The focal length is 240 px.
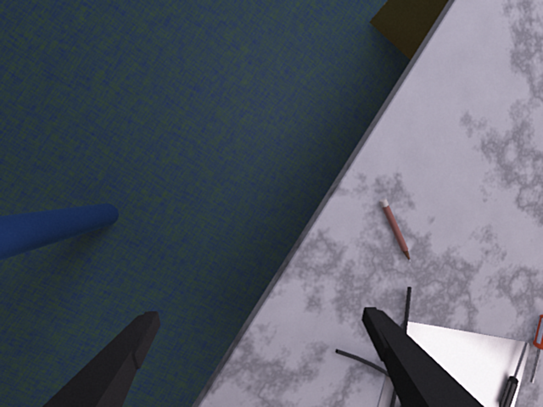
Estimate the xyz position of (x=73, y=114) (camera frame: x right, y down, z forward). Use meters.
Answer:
(-0.748, -0.335, 0.917)

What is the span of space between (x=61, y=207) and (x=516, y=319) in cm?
136.1

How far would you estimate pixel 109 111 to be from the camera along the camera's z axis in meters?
0.94

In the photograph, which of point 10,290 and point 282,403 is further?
point 10,290

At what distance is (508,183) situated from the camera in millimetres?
431

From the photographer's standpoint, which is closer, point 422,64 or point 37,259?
point 422,64

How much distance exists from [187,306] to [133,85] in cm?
92.5

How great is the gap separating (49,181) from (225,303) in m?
0.84

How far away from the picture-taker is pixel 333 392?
39.1 cm

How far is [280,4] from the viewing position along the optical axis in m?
1.03

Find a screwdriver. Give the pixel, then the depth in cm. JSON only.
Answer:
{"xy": [512, 382], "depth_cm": 44.4}

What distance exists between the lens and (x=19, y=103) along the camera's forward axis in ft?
2.90

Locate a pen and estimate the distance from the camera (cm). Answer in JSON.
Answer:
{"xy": [394, 227], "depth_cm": 38.2}

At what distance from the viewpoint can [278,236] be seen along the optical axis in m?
1.09

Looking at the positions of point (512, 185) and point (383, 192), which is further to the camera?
point (512, 185)

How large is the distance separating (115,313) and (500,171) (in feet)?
4.20

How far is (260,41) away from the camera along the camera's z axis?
3.374 ft

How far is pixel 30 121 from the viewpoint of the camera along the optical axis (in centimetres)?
89.2

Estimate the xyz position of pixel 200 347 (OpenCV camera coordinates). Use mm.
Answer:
(-309, 628, 1060)
